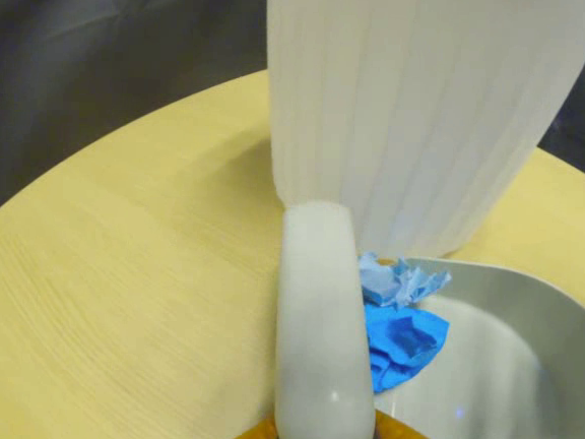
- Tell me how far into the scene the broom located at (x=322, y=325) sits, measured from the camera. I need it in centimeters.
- It's roughly 11.6 cm from the lens.
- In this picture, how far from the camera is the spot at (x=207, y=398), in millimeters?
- 162 mm from the camera.
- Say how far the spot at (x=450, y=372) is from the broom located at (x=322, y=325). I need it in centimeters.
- I'd say 11.7 cm.
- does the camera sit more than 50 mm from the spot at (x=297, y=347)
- yes
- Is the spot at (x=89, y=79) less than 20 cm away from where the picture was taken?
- no
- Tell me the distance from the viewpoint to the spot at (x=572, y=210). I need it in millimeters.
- The spot at (x=572, y=210) sits about 301 mm away.
